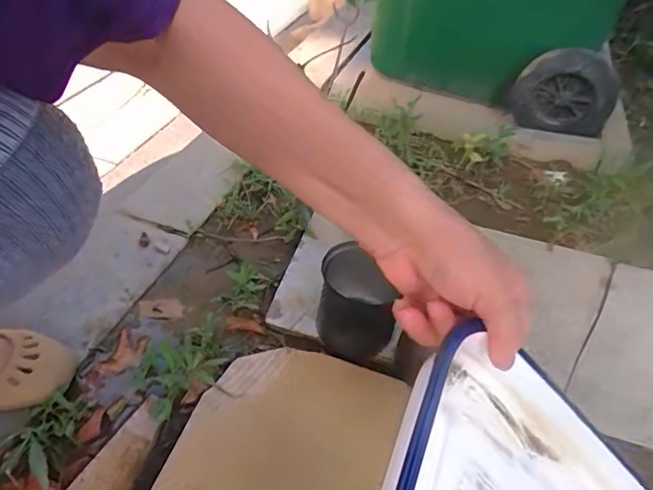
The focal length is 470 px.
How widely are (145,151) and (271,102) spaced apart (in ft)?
3.327

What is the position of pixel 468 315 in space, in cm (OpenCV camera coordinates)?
(8.6, 4.3, 29.4)

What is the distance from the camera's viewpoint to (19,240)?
0.892ft

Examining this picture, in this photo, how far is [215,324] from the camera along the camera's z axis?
61.3 cm

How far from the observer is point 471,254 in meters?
0.282

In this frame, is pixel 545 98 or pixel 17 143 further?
pixel 545 98

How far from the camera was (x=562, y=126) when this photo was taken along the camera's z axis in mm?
1091

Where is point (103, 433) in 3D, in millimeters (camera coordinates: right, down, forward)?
(-250, 211, 517)

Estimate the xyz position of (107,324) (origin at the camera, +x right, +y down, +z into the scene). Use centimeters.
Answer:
(-29.0, 10.6, 61.1)

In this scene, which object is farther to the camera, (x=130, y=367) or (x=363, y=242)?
(x=130, y=367)

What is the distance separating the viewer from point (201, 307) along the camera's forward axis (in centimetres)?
65.1

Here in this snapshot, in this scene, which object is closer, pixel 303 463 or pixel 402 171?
pixel 402 171

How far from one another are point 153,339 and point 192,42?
41.5 centimetres

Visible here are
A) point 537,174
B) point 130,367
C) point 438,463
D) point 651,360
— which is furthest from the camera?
point 537,174

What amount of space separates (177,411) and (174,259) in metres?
0.254

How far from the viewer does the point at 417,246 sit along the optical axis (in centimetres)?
29.1

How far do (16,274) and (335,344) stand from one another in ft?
1.308

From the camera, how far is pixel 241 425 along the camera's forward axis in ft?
1.984

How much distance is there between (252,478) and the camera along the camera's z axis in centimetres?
58.5

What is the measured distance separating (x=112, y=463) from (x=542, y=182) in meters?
0.864

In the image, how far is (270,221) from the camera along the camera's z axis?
0.792 meters

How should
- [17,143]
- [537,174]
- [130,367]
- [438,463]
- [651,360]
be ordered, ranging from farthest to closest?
1. [537,174]
2. [651,360]
3. [130,367]
4. [438,463]
5. [17,143]

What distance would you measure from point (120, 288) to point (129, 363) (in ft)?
0.430
